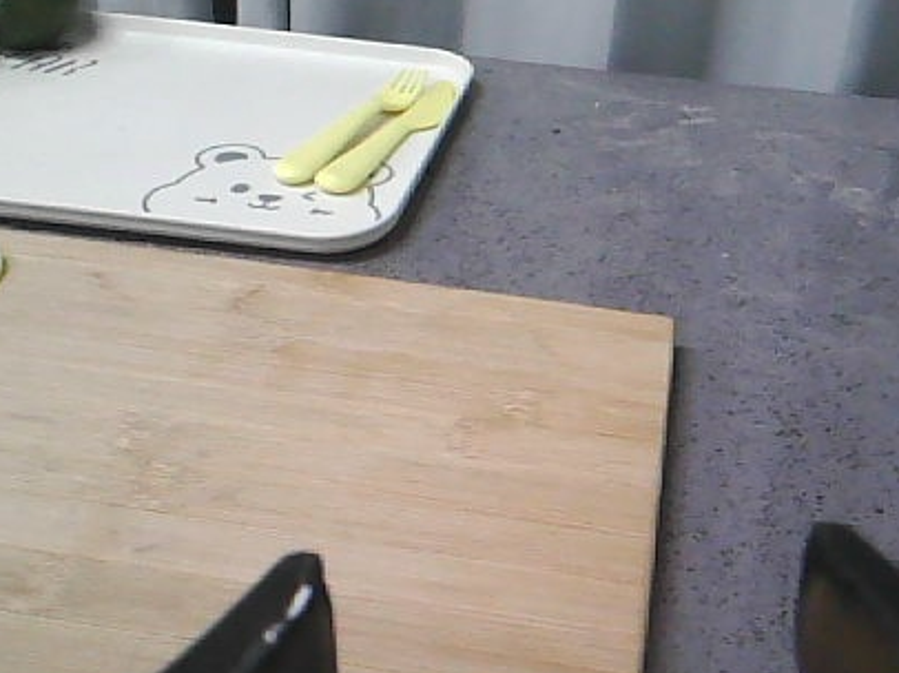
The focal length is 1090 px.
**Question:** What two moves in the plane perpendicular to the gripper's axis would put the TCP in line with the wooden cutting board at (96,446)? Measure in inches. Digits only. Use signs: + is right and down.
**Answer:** [-6.0, 3.6]

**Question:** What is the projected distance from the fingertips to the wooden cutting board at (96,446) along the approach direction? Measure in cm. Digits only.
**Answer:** 22.1

